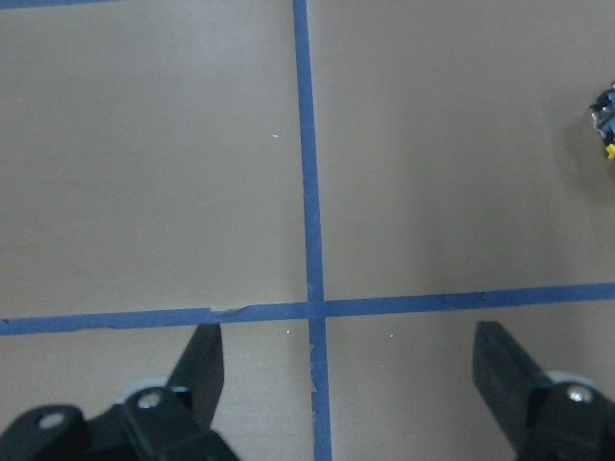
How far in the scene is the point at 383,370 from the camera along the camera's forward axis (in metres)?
0.257

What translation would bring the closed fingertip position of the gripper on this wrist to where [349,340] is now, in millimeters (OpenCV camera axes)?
(8, 26, 103)

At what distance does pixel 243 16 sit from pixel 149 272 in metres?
0.191

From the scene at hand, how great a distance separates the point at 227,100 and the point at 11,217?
158 millimetres

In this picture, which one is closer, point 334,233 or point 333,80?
point 334,233

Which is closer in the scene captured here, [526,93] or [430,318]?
[430,318]

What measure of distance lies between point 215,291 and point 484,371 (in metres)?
0.175

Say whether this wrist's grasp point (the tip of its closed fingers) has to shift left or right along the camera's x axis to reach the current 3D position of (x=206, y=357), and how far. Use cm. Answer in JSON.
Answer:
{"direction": "left", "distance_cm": 4.2}

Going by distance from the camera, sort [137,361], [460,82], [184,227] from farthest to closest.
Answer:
[460,82] > [184,227] > [137,361]

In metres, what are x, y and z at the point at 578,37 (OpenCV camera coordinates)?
(0.184, -0.133, 0.312)

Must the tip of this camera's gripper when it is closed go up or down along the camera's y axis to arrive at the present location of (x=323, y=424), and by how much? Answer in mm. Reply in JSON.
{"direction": "down", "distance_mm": 70}

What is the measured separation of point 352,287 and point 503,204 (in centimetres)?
10.9

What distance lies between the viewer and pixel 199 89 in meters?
0.307

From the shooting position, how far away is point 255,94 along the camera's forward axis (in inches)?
12.02

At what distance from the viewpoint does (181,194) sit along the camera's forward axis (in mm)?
288

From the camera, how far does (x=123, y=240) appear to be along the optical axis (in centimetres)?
28.0

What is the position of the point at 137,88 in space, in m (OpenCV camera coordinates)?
(-0.122, -0.096, 0.308)

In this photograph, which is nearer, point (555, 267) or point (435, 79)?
point (555, 267)

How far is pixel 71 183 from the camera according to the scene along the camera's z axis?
0.291 meters

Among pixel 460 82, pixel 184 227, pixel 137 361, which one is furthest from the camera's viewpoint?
pixel 460 82

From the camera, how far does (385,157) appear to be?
0.292m

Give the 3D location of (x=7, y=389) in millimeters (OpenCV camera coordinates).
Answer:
(-179, 93, 259)

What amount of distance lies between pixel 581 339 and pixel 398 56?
0.702 ft

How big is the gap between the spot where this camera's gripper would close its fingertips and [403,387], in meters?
0.115

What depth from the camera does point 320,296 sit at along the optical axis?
0.269 meters

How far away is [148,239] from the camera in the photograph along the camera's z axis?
280mm

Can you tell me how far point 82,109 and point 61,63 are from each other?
4.1 cm
